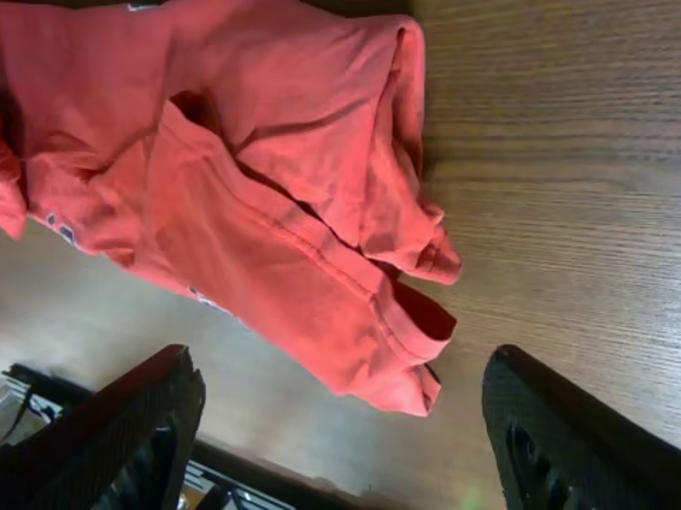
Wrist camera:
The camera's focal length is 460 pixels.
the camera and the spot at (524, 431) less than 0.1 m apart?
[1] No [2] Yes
[2]
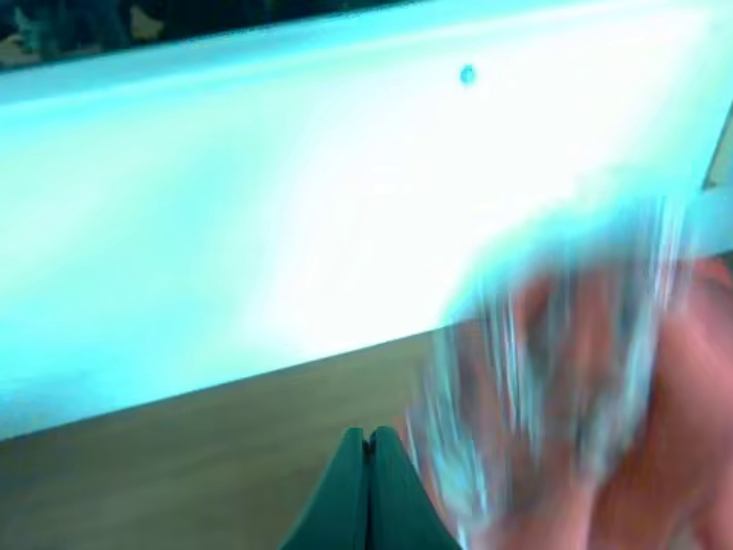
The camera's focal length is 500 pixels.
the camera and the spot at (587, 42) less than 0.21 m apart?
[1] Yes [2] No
[2]
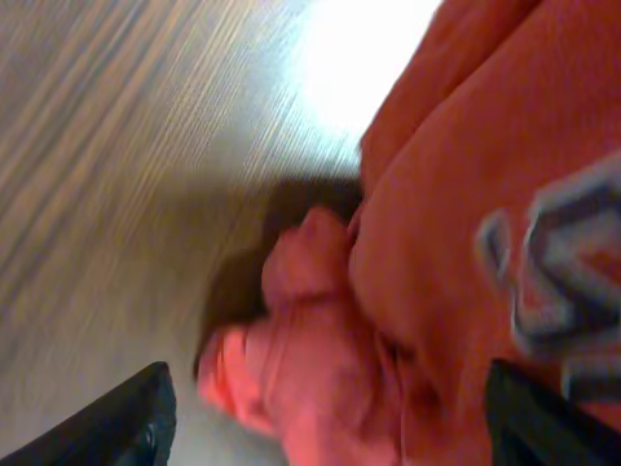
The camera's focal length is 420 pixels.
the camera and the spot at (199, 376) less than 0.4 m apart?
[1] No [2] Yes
[2]
